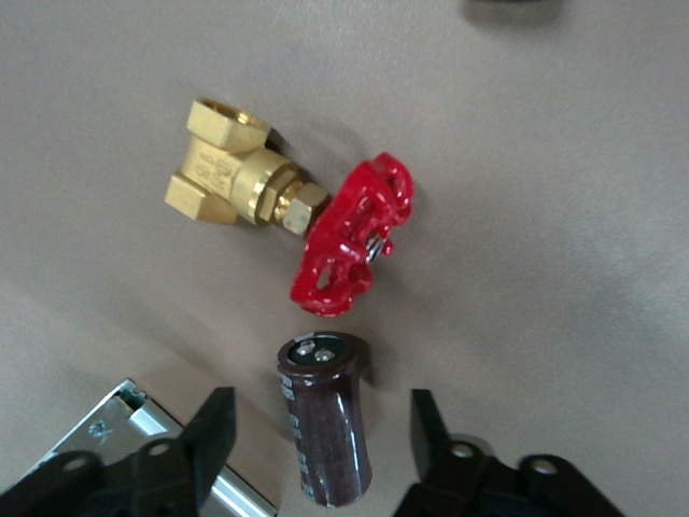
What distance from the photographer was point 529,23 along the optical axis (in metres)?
0.12

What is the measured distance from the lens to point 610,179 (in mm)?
135

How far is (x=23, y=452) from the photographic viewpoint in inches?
8.31

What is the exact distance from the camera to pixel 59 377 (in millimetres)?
192

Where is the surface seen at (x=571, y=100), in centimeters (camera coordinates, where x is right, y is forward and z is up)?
(7.0, 12.9, 5.1)

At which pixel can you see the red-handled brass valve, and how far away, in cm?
(350, 248), 10.6 cm

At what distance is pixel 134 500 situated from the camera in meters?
0.09

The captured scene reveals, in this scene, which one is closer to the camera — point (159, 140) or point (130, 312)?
point (159, 140)

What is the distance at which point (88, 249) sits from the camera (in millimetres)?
167

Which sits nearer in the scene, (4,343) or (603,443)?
(603,443)

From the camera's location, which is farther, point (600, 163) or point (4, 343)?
point (4, 343)

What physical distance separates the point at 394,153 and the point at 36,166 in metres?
0.14

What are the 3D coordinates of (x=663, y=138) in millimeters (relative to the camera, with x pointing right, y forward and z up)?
(99, 129, 39)

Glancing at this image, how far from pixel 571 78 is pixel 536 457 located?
0.362ft

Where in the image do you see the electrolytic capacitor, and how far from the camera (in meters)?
(326, 431), 0.148 meters

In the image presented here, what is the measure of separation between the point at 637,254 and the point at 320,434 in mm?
127

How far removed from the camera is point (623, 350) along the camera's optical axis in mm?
154

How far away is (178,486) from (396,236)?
10.0 cm

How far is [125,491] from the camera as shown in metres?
0.10
